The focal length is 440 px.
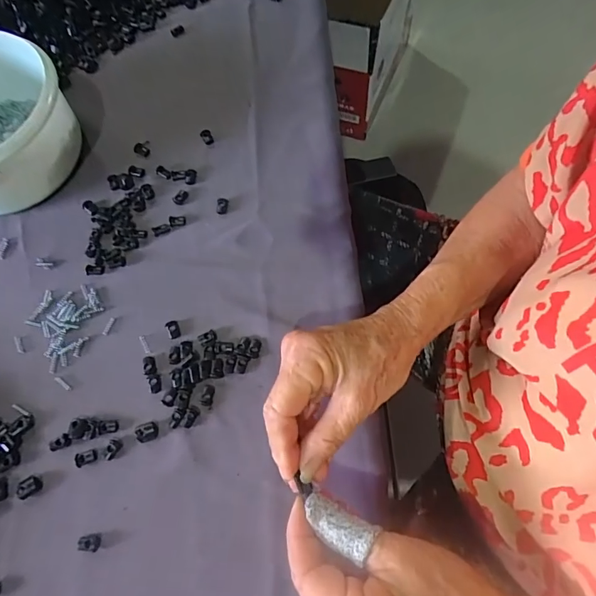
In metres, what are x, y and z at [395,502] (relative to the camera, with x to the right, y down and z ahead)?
(0.088, 0.185, 0.394)

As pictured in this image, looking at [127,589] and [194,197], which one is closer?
[127,589]

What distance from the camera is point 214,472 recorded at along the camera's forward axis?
0.317 m

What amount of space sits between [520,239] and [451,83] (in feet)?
2.906

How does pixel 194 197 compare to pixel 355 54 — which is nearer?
pixel 194 197

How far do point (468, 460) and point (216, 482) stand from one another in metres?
0.188

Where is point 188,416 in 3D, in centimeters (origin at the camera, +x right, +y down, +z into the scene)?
(-8.3, 9.0, 32.9)

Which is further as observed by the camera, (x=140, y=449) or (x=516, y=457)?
(x=140, y=449)

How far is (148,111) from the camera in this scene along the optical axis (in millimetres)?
438

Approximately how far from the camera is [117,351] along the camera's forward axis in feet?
1.158

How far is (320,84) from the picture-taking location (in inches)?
17.38

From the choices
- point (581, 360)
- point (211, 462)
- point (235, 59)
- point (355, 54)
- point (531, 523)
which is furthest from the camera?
point (355, 54)

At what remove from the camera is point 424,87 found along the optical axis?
40.65 inches

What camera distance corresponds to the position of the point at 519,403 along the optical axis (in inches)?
10.99

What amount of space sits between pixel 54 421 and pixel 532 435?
339 millimetres

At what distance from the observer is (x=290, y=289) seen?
36.5 centimetres

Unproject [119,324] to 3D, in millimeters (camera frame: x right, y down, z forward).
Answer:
(-148, 22, 362)

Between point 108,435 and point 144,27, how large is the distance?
0.430m

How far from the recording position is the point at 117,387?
0.342m

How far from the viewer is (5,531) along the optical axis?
1.013 ft

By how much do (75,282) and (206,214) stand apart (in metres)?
0.126

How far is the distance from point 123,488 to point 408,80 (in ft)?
3.404

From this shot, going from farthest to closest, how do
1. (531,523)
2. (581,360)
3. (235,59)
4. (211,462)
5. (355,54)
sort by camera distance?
(355,54) > (235,59) > (211,462) > (531,523) > (581,360)
